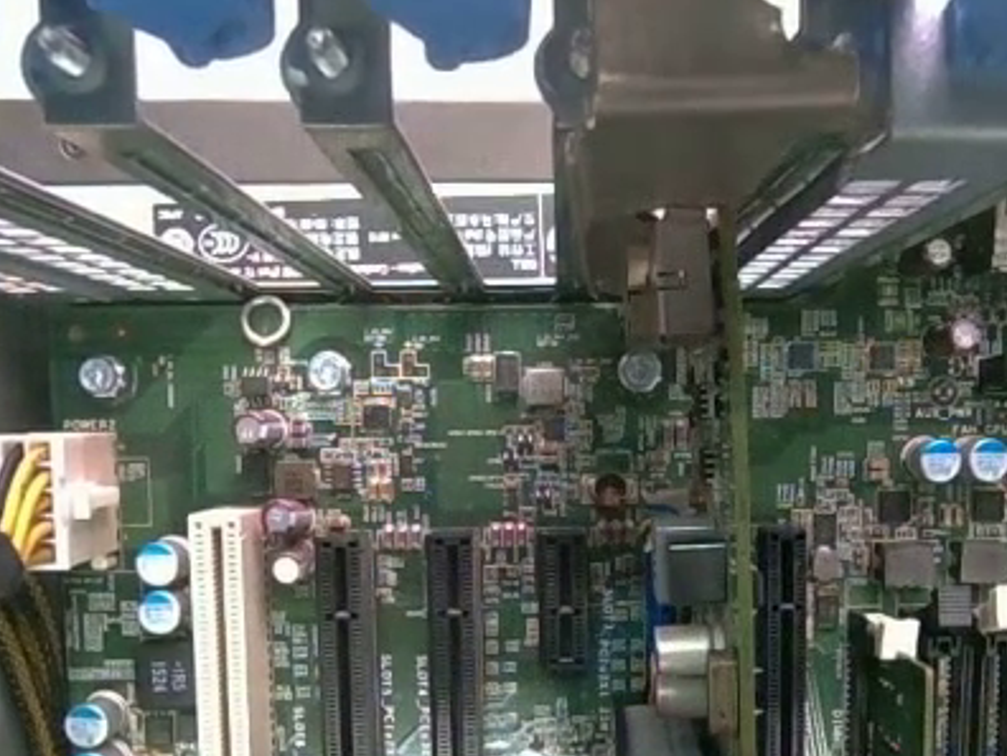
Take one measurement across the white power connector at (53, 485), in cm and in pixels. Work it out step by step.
Actual span ≈ 2.2 cm
Endpoints: (53, 434), (53, 568)
Apparent span = 568 − 434 = 134 px
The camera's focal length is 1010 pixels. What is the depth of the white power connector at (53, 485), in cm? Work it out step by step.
Distance = focal length × actual span ÷ apparent span = 1010 × 2.2 ÷ 134 = 16.6 cm
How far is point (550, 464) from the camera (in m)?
0.191
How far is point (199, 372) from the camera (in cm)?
18.6
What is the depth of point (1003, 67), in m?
0.080
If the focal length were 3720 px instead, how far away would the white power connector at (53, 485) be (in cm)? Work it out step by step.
Distance = focal length × actual span ÷ apparent span = 3720 × 2.2 ÷ 134 = 61.1 cm
